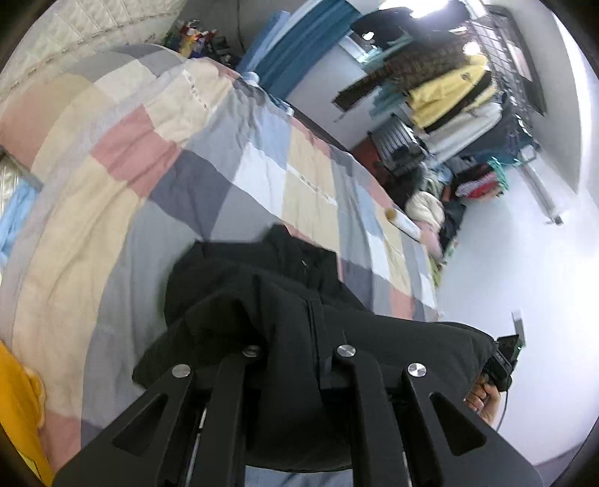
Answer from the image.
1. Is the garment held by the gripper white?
No, it's black.
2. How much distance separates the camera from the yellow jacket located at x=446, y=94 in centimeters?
around 91.4 cm
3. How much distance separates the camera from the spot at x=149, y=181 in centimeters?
around 38.5 cm
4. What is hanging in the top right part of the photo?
Clothes are hanging there on a rack.
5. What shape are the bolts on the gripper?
The bolt heads are round.
